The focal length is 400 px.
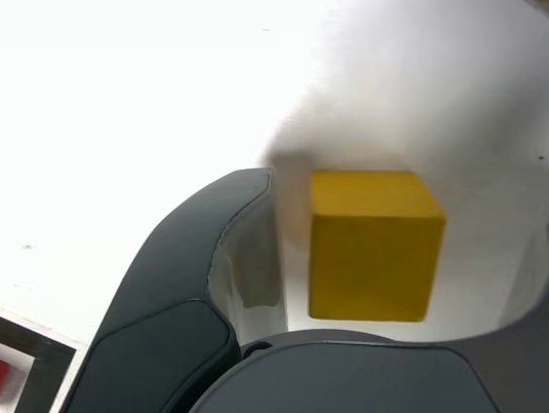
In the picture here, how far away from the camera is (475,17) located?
0.131 m

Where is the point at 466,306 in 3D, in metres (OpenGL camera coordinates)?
(0.086, -0.045, -0.179)

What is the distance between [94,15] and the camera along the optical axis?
0.452ft

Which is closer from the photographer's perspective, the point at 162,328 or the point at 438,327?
the point at 162,328

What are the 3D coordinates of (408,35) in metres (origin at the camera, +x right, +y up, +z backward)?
(0.045, 0.057, -0.134)

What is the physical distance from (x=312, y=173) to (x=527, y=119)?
0.080m

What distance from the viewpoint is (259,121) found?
0.150 metres

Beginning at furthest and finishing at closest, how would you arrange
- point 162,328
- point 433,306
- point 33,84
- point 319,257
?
point 433,306
point 33,84
point 319,257
point 162,328

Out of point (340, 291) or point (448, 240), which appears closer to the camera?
point (340, 291)

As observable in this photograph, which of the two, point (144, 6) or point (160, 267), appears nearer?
point (160, 267)

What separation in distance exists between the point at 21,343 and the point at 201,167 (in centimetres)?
14.3

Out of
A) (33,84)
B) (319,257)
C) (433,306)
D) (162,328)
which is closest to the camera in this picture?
(162,328)

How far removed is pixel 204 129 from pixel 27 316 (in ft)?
0.449

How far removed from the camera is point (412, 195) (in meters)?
0.134

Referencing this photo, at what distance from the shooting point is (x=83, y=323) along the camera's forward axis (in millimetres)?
197

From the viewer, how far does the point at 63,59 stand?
0.475 ft

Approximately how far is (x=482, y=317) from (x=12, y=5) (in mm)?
226

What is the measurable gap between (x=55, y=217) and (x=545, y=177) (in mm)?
200

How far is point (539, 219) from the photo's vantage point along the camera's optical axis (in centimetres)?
15.9

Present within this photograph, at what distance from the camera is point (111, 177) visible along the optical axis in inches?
6.42

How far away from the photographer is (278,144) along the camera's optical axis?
153mm

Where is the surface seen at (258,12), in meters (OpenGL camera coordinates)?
(-0.006, 0.065, -0.134)

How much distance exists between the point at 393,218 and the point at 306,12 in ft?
0.242
